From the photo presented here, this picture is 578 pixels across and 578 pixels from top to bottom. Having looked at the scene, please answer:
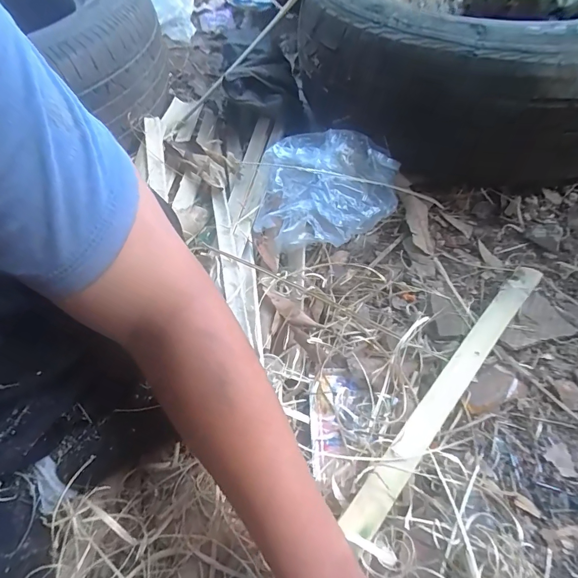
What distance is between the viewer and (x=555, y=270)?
0.501 metres

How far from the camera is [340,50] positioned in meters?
0.527

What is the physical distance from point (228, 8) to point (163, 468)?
4.085ft

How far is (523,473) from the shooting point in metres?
0.361

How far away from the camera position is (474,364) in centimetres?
40.7

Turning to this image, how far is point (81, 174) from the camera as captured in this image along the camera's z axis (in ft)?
0.663

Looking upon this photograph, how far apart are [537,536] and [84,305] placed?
1.321ft

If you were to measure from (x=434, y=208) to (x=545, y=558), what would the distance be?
1.372ft

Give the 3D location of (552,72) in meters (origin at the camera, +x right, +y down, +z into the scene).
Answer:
(0.291, -0.239, 0.435)

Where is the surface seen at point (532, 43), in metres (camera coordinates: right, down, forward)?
(0.266, -0.268, 0.429)

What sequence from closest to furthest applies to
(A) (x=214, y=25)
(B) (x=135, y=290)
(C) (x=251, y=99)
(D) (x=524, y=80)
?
(B) (x=135, y=290)
(D) (x=524, y=80)
(C) (x=251, y=99)
(A) (x=214, y=25)

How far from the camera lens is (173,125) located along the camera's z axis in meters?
0.692

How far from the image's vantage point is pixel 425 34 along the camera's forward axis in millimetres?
462

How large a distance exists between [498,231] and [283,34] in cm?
75.0

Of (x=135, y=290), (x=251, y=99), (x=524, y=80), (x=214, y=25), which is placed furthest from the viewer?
(x=214, y=25)

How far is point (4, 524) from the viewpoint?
11.62 inches

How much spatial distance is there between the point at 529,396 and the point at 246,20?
112.9 centimetres

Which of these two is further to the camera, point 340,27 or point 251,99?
point 251,99

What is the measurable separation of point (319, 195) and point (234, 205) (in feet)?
0.432

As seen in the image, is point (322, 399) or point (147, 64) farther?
point (147, 64)

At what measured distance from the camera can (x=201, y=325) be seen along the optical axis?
24.8 centimetres

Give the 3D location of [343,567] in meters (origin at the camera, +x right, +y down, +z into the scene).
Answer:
(0.036, 0.184, 0.260)
